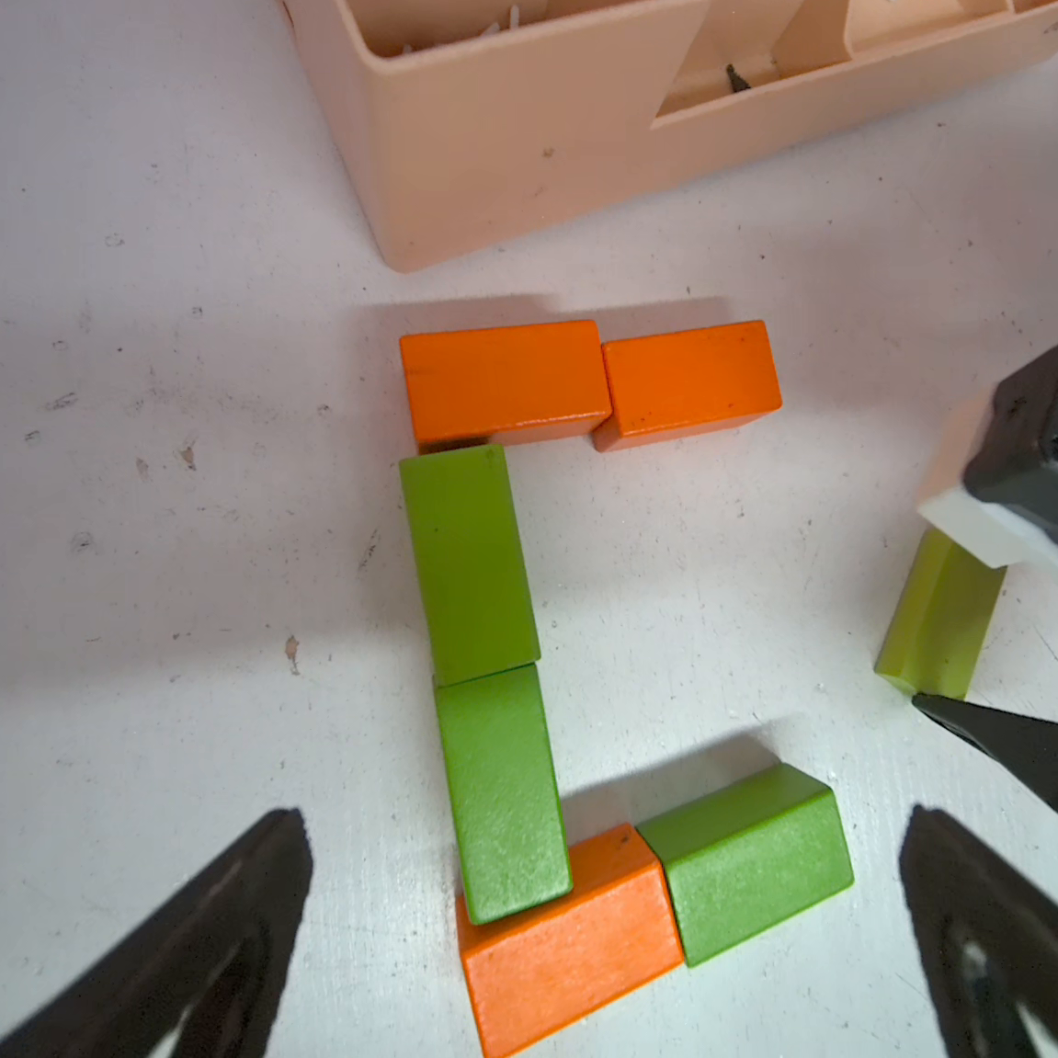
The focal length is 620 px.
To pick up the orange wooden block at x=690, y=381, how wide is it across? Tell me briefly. Around 3.0cm, I'd say.
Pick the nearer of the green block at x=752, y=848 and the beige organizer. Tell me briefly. The beige organizer.
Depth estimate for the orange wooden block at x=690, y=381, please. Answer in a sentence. The orange wooden block at x=690, y=381 sits about 19.3cm away.
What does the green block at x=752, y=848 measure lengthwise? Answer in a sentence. I'd put the green block at x=752, y=848 at 5.8cm.
